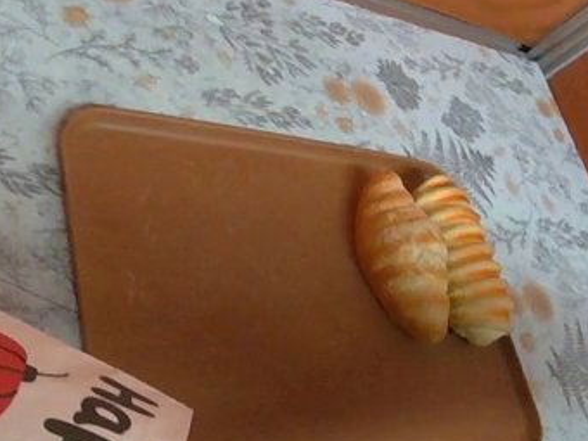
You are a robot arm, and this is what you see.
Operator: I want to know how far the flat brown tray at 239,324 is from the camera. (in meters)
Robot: I'd estimate 0.438m.
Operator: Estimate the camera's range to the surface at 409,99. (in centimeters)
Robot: Looks like 69.8cm.
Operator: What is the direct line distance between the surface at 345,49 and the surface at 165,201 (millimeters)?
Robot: About 300mm apart.
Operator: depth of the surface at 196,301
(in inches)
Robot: The surface at 196,301 sits about 16.7in away.
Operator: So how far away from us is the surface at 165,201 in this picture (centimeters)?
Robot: Maybe 44.9cm.
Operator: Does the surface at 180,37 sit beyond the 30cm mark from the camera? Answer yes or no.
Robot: Yes.
